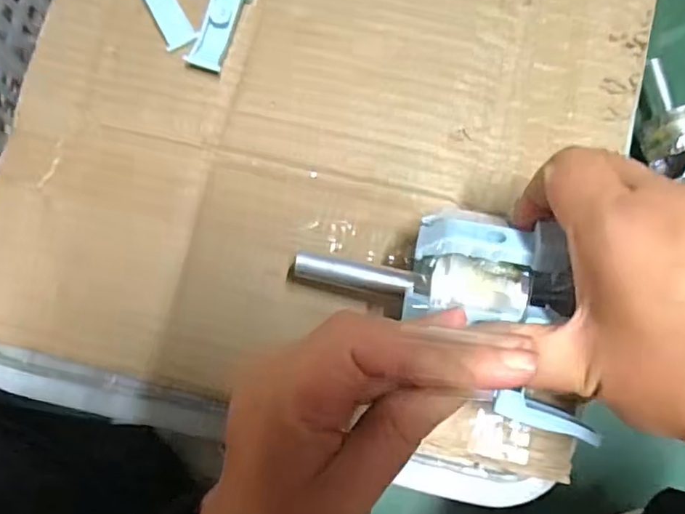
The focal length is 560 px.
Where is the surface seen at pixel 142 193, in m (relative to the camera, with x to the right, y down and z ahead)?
(-0.110, -0.034, 0.310)

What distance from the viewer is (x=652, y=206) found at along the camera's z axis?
0.178 meters

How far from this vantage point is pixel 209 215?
0.307m

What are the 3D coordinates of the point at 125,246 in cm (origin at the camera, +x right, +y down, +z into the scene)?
(-11.8, -0.5, 30.4)

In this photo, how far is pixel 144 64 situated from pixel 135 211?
3.34 inches

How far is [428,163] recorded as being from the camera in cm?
31.0

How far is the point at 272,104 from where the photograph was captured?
318 millimetres

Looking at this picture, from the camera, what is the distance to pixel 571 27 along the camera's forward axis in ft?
1.067

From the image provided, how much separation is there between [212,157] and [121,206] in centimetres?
5.7

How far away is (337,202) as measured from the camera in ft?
1.008

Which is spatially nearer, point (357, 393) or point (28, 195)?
point (357, 393)

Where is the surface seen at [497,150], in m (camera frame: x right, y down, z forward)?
(0.085, -0.058, 0.313)

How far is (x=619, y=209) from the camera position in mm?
182

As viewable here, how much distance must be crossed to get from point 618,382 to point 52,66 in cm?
32.4

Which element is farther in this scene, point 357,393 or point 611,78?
point 611,78

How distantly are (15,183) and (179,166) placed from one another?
0.295 feet

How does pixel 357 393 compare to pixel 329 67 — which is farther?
pixel 329 67

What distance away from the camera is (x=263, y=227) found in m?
0.305

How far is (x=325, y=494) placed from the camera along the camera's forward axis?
0.555 feet

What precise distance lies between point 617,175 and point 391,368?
0.105 meters

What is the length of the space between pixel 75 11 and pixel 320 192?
17.7 cm
